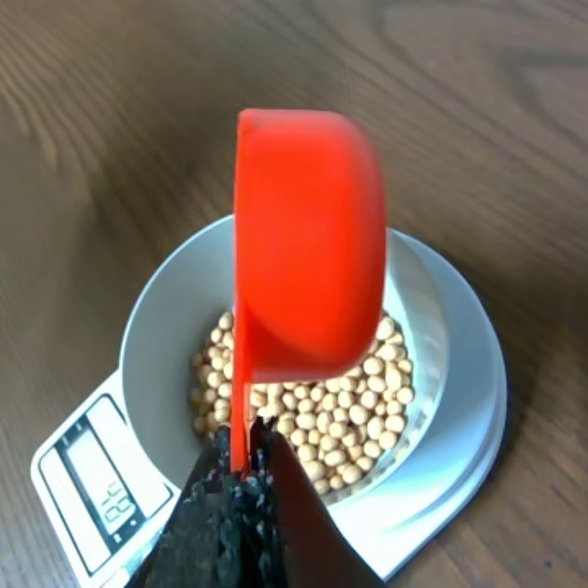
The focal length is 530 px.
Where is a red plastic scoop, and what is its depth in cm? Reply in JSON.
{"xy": [309, 190], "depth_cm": 9.9}
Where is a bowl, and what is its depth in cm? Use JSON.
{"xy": [190, 288], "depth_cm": 22.8}
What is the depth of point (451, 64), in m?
0.329
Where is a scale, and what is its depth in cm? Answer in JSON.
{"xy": [106, 492], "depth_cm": 25.3}
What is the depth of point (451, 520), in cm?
21.6
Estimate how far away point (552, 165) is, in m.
0.274
